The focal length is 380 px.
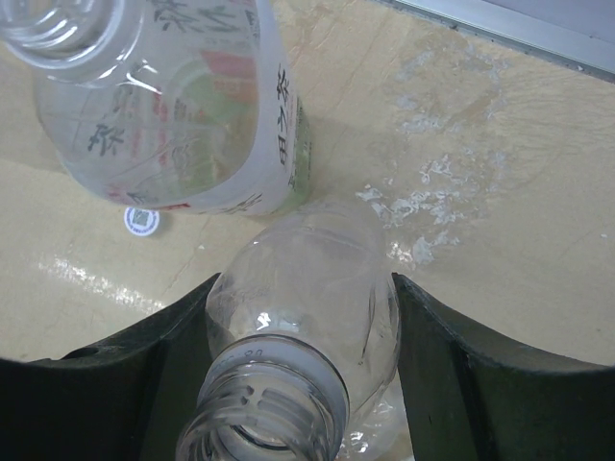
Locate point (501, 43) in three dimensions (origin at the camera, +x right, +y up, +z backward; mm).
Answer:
(141, 147, -284)

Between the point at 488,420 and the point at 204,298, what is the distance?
0.269ft

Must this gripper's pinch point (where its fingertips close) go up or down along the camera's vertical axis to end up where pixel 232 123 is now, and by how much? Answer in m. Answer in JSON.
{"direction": "up", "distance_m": 0.053}

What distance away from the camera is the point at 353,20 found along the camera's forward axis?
28.5cm

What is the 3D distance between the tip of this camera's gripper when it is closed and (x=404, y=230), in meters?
0.157

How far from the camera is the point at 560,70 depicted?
0.909 ft

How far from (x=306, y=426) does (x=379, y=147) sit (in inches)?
9.21

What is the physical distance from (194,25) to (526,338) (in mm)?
300

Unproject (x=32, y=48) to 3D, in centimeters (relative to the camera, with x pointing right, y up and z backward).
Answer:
(-6.0, 4.0, -7.9)

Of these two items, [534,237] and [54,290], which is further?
[54,290]

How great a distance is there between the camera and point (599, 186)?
279mm

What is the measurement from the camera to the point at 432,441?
9.4 cm

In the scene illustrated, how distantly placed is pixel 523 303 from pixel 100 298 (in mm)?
334

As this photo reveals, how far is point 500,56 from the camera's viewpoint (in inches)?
10.99

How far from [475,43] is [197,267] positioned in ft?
0.894

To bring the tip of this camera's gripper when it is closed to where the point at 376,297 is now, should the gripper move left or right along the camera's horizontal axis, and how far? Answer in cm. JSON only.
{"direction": "right", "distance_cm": 2.3}

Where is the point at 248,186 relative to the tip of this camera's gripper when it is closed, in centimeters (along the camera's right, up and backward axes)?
(-2.2, 3.5, 1.5)

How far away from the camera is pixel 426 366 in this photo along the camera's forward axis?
9.9 cm

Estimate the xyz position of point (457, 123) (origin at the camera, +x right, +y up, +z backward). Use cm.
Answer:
(10.7, 8.5, -28.3)

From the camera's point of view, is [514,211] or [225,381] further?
[514,211]

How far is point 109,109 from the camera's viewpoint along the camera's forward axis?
4.04 inches

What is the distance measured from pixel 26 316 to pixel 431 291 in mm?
331

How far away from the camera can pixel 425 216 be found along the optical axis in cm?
28.7

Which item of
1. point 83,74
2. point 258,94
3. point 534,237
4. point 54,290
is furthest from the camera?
point 54,290

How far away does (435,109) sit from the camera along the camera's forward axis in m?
0.283

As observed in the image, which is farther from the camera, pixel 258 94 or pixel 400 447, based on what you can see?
pixel 400 447

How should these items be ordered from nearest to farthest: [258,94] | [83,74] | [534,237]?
[83,74], [258,94], [534,237]
